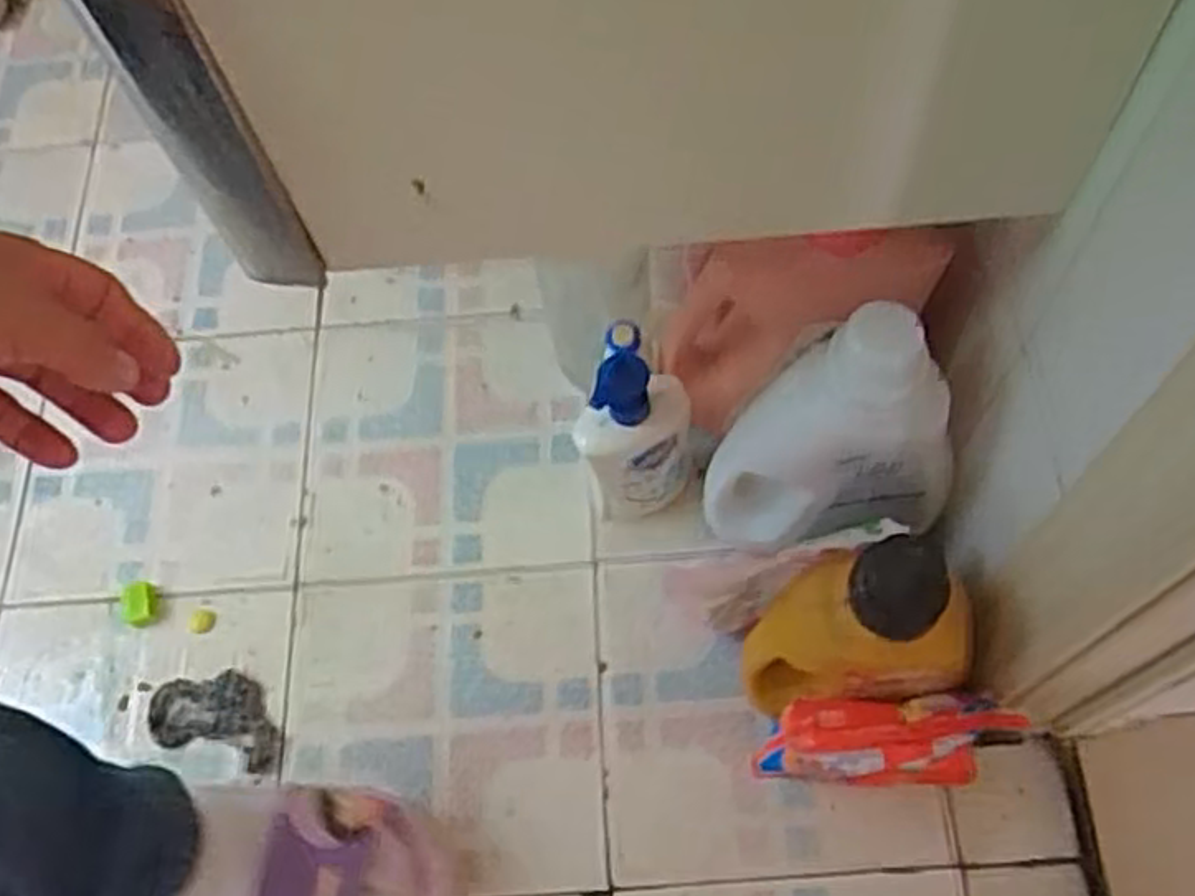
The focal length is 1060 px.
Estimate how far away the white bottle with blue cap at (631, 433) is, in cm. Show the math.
Endpoints: (607, 331), (669, 507)
Real span ~ 13.9 cm
Apparent span = sqrt((669 - 607)**2 + (507 - 331)**2) = 187 px
Distance = focal length * real span / apparent span = 1060 * 13.9 / 187 = 78.8 cm
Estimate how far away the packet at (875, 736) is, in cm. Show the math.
Endpoints: (768, 737), (1024, 737)
Real span ~ 17.6 cm
Apparent span = 1024 - 768 = 256 px
Distance = focal length * real span / apparent span = 1060 * 17.6 / 256 = 72.9 cm
